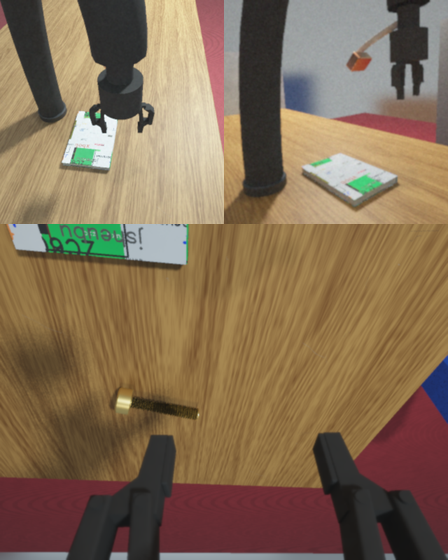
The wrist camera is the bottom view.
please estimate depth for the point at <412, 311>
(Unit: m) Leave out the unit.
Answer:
0.287
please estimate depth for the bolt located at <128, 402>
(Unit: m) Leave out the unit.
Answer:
0.332
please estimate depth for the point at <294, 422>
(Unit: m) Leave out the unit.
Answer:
0.412
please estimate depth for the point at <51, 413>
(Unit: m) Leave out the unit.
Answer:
0.381
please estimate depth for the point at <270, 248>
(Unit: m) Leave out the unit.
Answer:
0.240
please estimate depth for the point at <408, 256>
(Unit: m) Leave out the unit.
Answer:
0.248
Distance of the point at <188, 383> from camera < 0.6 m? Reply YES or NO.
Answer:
YES
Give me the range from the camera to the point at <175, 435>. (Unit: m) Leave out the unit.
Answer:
0.424
